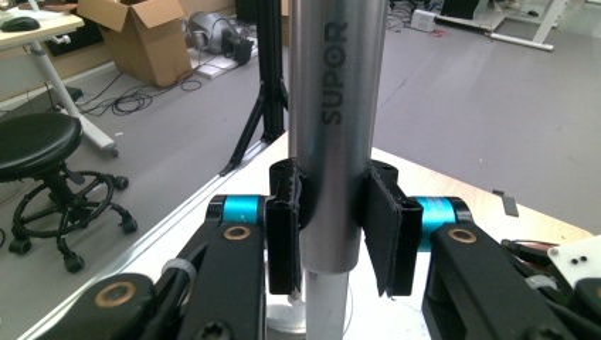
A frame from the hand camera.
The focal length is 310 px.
> What's the distance to the surface at (346,142) from the camera position? Roughly is fine. Tell me briefly.
Close to 86mm.
> How far is the surface at (447,206) from me, looking through this camera? Roughly is fine. Tell me briefly.
Depth: 83mm.
> What's the range from the camera to the surface at (394,142)? Roughly is fine. Tell me briefly.
Estimated at 1696mm.
> Checking: how far is the surface at (186,148) from my camera right now? Roughly is fine. Tell me briefly.
1589mm from the camera.
> Which is nearer to us in this shot, the surface at (119,91) or the surface at (513,233)? Answer in a sentence.
I'd say the surface at (513,233).
